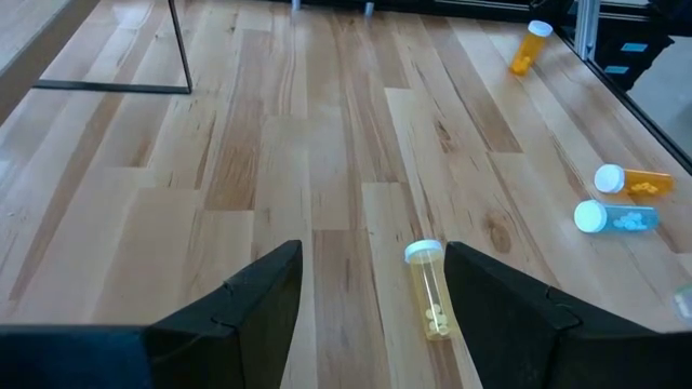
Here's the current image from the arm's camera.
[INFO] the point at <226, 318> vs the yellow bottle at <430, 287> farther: The yellow bottle at <430, 287>.
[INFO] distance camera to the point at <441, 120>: 37 centimeters.
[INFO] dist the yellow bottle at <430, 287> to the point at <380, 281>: 4 centimeters.
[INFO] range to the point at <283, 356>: 9 centimeters.
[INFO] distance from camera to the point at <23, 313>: 20 centimeters.
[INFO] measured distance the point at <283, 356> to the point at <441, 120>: 33 centimeters.
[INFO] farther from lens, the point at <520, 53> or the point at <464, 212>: The point at <520, 53>.
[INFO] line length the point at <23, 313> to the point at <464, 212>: 31 centimeters.
